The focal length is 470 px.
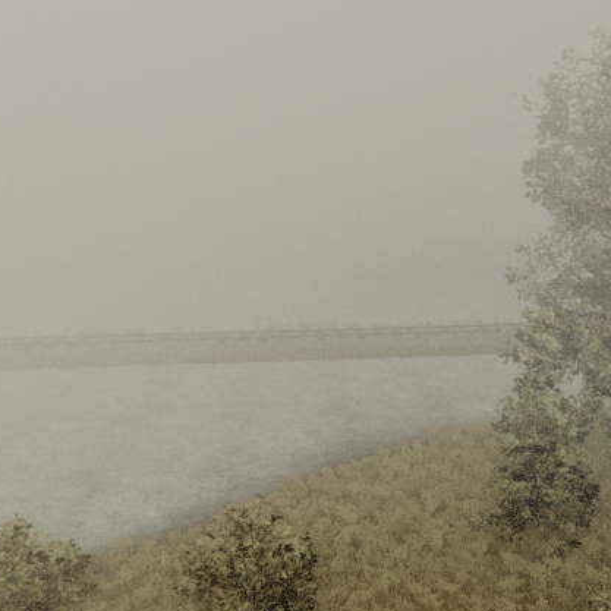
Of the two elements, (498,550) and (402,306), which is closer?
(498,550)

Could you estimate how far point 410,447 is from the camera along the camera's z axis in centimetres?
1989

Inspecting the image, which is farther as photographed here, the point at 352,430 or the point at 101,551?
the point at 352,430

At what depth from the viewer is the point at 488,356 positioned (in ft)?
104

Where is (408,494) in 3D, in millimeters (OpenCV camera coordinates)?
(3698, 6729, 16346)

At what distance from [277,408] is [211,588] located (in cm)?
1401

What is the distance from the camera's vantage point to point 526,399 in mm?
14718

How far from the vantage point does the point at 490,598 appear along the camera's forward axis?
11577mm

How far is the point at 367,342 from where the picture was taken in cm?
3334

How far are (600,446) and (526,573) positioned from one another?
8509 mm

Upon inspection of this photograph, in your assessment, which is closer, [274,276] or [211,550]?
[211,550]

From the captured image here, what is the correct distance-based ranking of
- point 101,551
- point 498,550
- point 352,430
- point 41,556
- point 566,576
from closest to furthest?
point 41,556 < point 566,576 < point 498,550 < point 101,551 < point 352,430

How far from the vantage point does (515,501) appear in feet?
45.3

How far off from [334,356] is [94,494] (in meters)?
17.2

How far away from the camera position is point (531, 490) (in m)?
13.5

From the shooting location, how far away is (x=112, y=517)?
16664 millimetres

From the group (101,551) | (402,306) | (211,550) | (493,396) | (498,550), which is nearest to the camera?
(211,550)
